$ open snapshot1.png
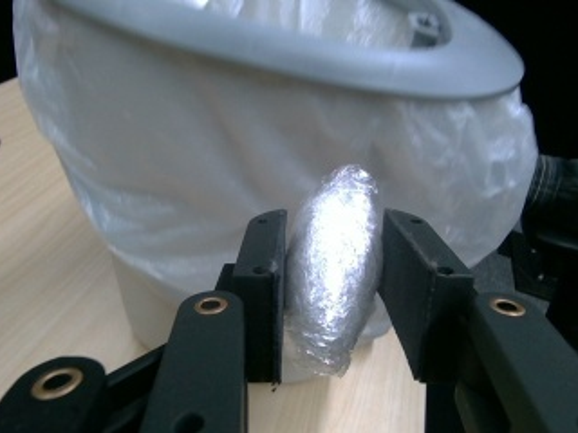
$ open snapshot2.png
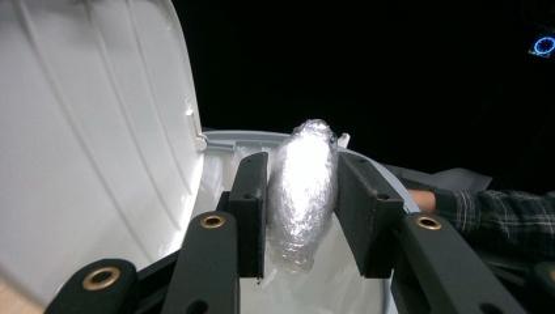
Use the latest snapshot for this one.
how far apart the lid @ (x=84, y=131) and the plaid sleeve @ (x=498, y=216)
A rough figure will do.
About 0.50 m

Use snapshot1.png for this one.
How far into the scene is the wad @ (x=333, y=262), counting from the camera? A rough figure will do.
About 0.09 m

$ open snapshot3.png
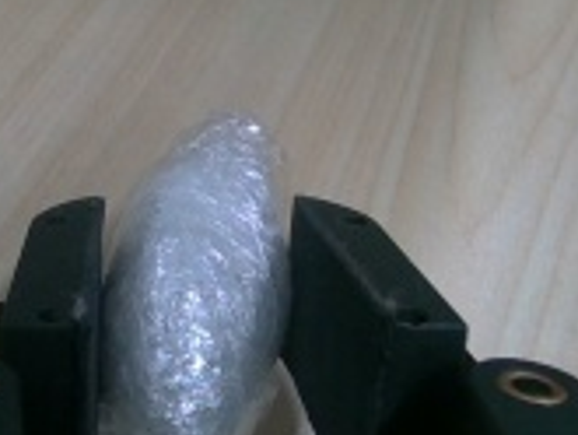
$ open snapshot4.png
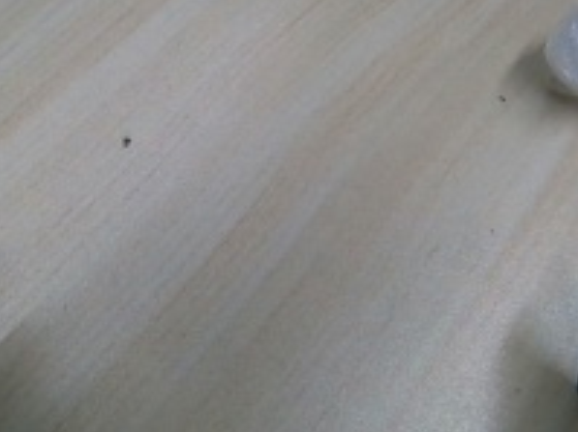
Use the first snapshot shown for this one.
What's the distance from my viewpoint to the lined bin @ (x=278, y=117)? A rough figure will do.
About 0.14 m

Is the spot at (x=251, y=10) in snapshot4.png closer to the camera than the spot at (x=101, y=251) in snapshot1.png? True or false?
True

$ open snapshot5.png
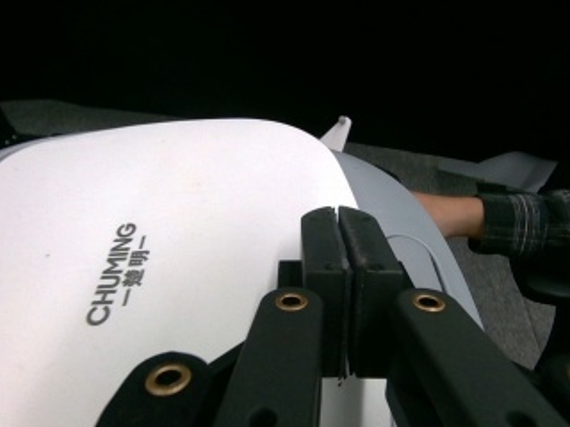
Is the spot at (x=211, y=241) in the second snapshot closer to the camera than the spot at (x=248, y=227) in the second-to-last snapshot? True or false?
True

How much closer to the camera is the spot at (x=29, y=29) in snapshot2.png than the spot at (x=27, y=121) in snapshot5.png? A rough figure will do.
1.52 m

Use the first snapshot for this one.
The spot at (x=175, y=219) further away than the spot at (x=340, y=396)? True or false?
False

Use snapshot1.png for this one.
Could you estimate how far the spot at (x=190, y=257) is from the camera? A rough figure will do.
About 0.18 m

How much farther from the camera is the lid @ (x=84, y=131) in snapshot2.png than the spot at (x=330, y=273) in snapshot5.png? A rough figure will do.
0.03 m

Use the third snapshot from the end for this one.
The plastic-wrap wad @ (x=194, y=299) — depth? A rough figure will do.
About 0.08 m

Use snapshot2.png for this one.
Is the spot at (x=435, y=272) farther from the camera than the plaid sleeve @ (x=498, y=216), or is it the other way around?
The plaid sleeve @ (x=498, y=216)

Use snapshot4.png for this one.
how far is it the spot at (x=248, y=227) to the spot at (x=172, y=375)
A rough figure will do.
About 0.03 m

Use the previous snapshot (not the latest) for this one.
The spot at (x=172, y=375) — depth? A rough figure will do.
About 0.10 m

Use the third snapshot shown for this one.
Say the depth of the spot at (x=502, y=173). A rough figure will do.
About 0.15 m

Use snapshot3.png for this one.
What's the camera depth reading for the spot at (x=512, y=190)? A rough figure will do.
About 0.15 m

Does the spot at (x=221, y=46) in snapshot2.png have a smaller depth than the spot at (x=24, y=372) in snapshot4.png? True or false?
False

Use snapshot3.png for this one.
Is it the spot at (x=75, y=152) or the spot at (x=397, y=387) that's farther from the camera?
The spot at (x=75, y=152)

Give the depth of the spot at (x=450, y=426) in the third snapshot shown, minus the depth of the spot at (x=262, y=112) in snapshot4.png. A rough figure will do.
-0.04 m

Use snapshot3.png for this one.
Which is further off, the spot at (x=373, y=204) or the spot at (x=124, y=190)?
The spot at (x=373, y=204)

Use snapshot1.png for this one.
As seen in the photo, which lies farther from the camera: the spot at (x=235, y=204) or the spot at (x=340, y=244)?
The spot at (x=235, y=204)

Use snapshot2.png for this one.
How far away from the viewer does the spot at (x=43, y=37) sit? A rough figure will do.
About 0.10 m

